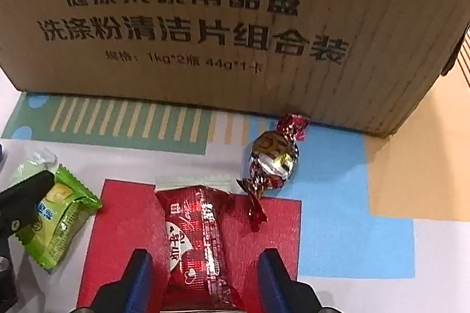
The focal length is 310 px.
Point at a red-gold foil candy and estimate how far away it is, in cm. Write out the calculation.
Pixel: (275, 151)
Edges: (249, 161), (289, 177)
Apparent span = √((289 − 249)² + (177 − 161)²) = 43 px
Actual span ≈ 1.9 cm
Distance = focal length × actual span ÷ apparent span = 310 × 1.9 ÷ 43 = 13.7 cm
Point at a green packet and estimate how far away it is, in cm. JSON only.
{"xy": [69, 202], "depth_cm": 13.6}
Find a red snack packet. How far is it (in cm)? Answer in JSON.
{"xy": [199, 296], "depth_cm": 11.4}
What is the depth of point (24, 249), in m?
0.141
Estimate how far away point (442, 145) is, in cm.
15.0
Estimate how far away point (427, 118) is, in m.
0.159
